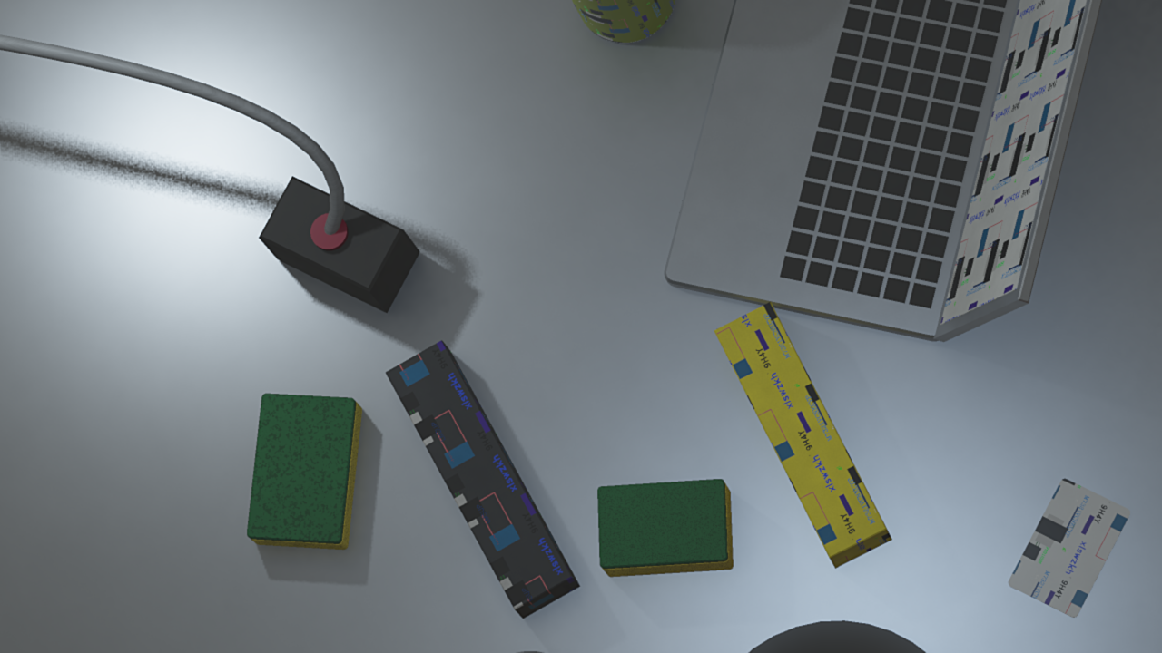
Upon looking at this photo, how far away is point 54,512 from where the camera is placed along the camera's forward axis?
338.8 centimetres

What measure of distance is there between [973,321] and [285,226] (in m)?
0.50

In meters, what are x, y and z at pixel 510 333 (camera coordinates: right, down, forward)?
(-0.051, 0.005, 3.366)

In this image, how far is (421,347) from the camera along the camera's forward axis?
337.4 centimetres

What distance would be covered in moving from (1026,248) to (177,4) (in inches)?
27.94

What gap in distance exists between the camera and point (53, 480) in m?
3.39

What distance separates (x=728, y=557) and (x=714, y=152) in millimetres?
301

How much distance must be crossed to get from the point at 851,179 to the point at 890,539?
0.26m

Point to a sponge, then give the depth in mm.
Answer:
(664, 528), 3274 mm

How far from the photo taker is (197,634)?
334.8 centimetres

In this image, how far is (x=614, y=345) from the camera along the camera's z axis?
335.1 cm

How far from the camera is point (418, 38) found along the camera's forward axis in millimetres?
3432

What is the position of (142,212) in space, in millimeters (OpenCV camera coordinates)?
(-323, -84, 3434)

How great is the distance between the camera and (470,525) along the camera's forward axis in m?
3.30

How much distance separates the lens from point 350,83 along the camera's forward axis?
11.260 feet

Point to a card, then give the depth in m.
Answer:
(1068, 548), 3.261 m
